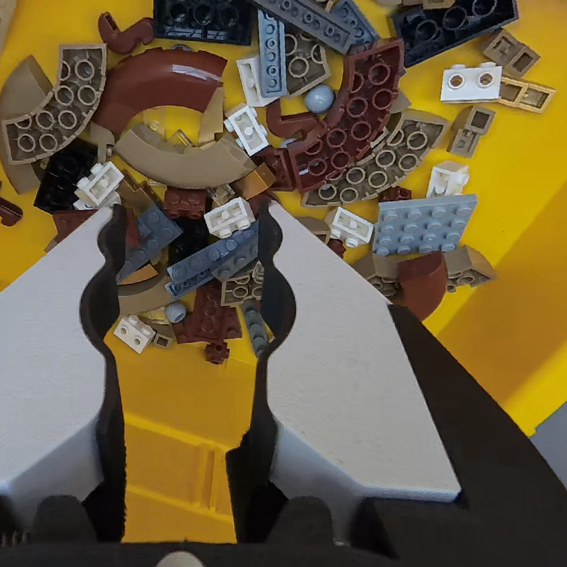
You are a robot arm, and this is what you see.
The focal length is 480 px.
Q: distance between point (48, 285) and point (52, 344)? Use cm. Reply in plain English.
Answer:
~1.8 centimeters
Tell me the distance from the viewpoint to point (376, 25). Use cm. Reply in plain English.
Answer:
The depth is 15.7 centimeters.
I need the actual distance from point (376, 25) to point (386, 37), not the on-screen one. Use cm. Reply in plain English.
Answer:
About 0.5 centimeters apart.
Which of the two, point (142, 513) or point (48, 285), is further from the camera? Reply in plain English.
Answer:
I'd go with point (142, 513).
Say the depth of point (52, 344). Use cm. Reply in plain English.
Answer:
7.9 centimeters from the camera.
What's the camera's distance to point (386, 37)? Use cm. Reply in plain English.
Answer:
15.9 centimeters from the camera.
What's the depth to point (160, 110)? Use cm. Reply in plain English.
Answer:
Looks like 16.6 centimeters.
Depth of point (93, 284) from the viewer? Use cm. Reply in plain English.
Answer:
It's roughly 9.4 centimeters from the lens.
